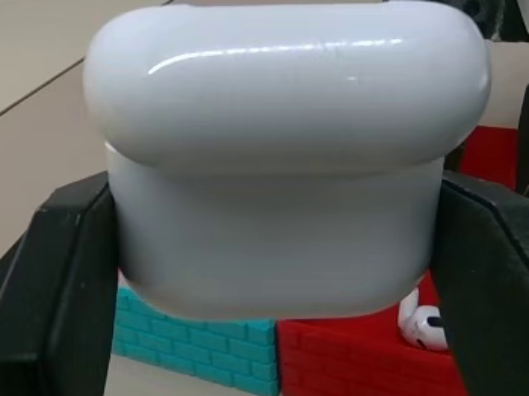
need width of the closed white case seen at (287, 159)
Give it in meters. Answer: 0.05 meters
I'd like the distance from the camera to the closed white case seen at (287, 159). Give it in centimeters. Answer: 8 centimeters
